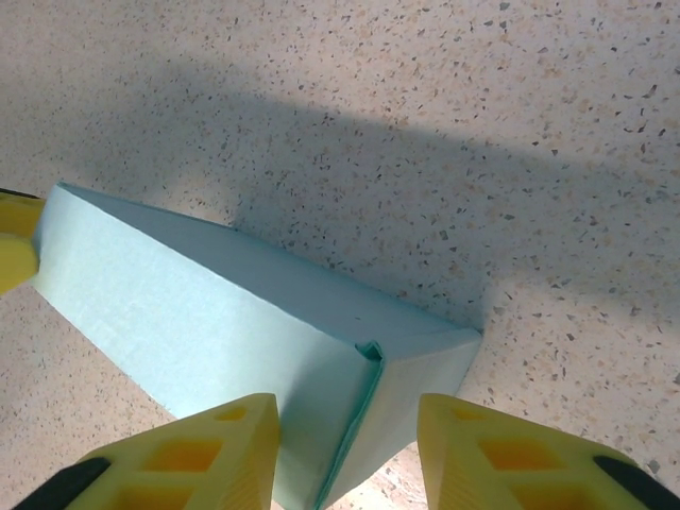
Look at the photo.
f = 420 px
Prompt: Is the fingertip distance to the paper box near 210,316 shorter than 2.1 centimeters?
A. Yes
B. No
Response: B

